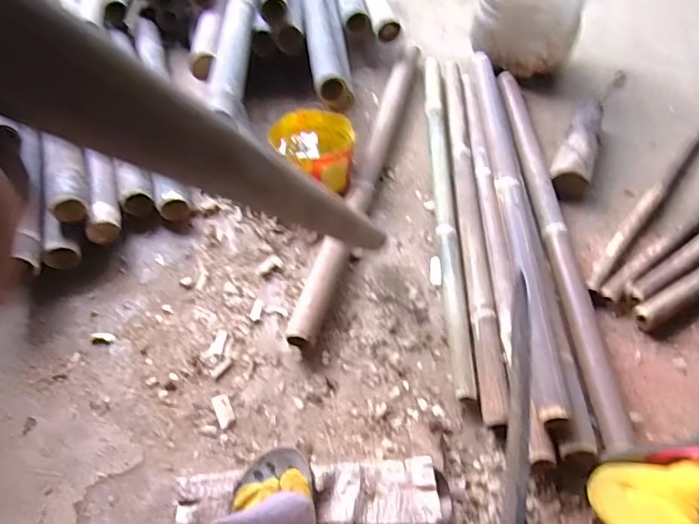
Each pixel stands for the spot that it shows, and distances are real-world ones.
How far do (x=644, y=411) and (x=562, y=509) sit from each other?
189 mm

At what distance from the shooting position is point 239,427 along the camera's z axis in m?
0.700

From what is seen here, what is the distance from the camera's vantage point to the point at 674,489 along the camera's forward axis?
57.7 cm

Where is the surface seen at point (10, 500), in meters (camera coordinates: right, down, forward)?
(-0.412, 0.290, 0.636)

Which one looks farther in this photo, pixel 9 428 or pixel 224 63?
pixel 224 63

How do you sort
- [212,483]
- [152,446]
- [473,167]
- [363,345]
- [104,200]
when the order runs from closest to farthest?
[212,483]
[152,446]
[363,345]
[104,200]
[473,167]

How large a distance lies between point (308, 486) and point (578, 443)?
0.327m

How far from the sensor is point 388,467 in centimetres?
61.7

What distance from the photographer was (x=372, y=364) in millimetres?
755

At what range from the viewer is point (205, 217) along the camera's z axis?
2.976ft

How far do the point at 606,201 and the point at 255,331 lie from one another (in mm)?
676

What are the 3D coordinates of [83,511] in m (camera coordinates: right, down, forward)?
(-0.324, 0.304, 0.639)

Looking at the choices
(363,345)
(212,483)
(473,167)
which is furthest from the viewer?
(473,167)

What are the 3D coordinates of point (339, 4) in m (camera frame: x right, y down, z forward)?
(-0.021, -0.574, 1.170)

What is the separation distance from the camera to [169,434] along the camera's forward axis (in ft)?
2.276

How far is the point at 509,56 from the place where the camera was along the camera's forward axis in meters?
1.115

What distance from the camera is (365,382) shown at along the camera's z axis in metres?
0.736

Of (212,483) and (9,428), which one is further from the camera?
(9,428)

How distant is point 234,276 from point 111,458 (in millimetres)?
311

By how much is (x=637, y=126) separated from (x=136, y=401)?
1066mm

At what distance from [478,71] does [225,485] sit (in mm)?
923

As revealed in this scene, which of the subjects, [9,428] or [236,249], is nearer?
[9,428]

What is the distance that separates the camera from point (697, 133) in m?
1.048
